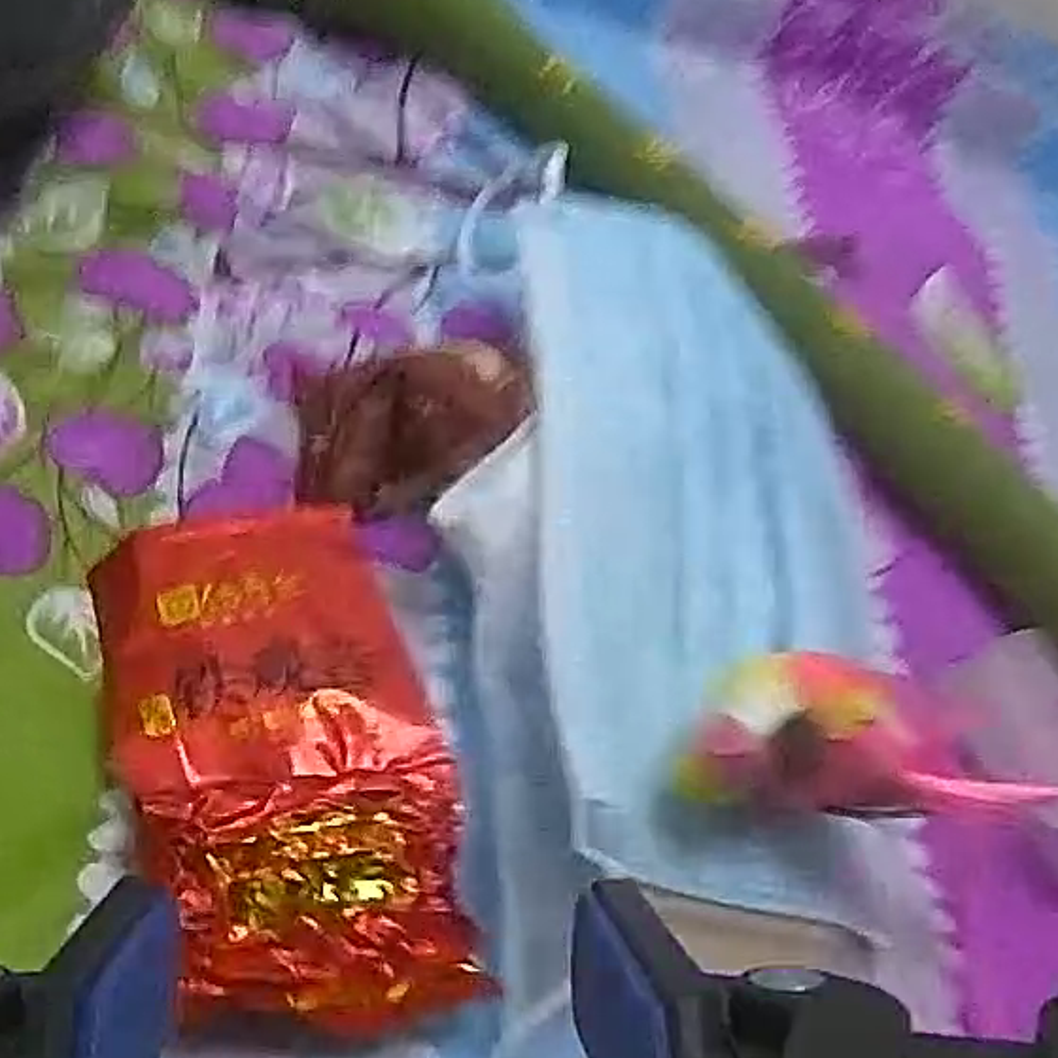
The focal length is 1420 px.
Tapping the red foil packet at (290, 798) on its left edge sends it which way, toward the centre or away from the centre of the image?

toward the centre

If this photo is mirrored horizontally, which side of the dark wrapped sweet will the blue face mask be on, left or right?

left

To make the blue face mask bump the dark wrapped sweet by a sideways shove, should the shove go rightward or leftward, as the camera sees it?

leftward

